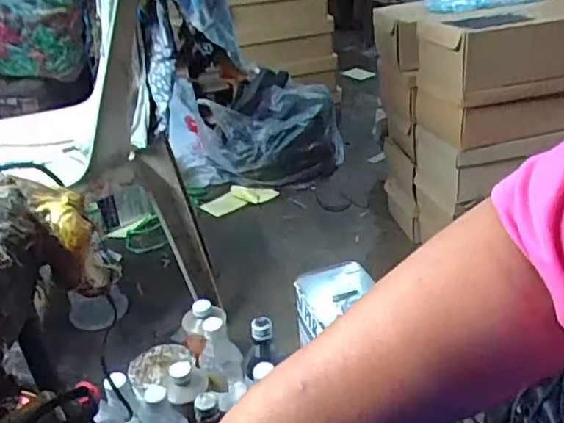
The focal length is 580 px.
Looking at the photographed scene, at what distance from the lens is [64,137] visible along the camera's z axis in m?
1.079

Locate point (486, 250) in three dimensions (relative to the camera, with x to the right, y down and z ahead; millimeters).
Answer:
(100, 19, 284)

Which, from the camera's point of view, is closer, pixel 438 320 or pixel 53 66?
pixel 438 320

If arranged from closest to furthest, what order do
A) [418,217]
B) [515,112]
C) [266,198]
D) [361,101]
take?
[515,112] < [418,217] < [266,198] < [361,101]

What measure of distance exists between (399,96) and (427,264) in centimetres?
92.9

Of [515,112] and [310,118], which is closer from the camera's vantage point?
[515,112]

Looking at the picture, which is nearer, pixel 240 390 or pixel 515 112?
pixel 240 390

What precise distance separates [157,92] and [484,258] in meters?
0.740

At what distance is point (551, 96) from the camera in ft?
3.442

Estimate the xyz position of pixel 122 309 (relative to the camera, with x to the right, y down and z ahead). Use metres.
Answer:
(-0.319, 0.196, 1.163)

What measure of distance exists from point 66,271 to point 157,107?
1.728 feet

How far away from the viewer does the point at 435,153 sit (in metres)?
1.137

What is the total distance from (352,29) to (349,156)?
1192 millimetres

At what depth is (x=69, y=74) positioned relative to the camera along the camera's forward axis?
5.504 feet

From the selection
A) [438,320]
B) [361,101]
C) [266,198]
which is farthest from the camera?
[361,101]

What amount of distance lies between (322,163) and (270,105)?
0.711 feet

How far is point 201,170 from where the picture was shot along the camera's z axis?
5.318 ft

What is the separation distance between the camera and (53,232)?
0.459 meters

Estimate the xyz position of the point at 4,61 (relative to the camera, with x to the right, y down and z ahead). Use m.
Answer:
(-0.743, -0.402, 1.560)

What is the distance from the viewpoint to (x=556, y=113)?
3.495 feet

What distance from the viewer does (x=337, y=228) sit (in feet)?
4.622

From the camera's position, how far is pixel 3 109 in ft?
5.279

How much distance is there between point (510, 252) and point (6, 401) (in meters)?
0.559
